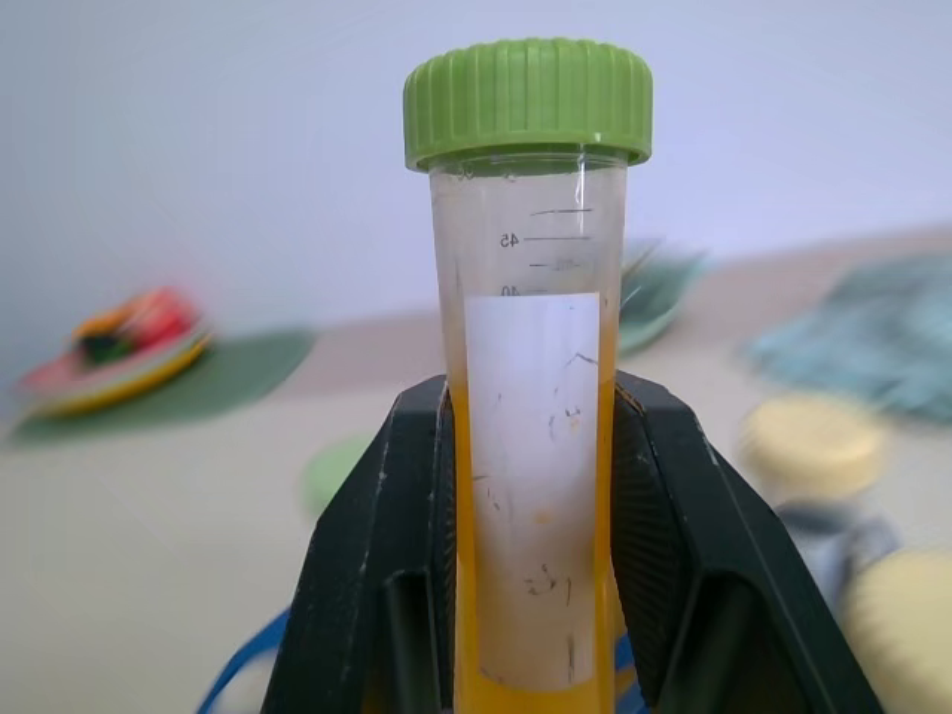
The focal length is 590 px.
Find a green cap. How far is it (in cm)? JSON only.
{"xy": [510, 92], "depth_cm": 6.6}
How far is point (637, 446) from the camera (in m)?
0.078
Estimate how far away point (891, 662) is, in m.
0.100
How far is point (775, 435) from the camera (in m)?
0.162
